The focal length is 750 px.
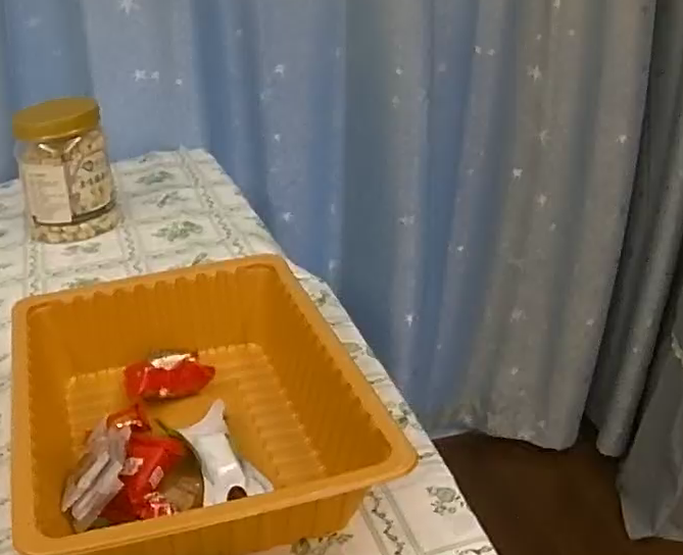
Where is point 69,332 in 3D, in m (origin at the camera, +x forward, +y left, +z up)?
(0.555, 0.205, -0.039)

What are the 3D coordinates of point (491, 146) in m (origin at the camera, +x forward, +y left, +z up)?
(1.324, -0.267, 0.233)

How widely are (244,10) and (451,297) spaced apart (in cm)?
66.1

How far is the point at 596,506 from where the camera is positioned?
1.494 metres

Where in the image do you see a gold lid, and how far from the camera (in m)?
(57, 119), 0.733 m

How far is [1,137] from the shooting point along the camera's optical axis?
96.1 cm

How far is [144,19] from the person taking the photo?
961mm

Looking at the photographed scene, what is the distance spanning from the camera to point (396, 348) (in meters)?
1.313

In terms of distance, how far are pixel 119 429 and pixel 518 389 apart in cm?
124.2

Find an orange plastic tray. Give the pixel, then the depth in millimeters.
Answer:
(316,350), 505 millimeters

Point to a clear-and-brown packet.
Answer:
(97, 472)

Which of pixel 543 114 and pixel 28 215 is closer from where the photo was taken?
pixel 28 215

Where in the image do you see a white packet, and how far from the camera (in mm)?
(225, 462), 449 mm

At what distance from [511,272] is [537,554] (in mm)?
542

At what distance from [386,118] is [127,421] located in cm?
75.5

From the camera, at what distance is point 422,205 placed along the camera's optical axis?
1.185 meters

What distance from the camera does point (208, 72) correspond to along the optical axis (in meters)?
1.041

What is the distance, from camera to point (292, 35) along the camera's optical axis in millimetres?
1101

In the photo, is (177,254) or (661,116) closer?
(177,254)

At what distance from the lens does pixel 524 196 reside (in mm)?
1402

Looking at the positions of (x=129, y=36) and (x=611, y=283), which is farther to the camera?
(x=611, y=283)
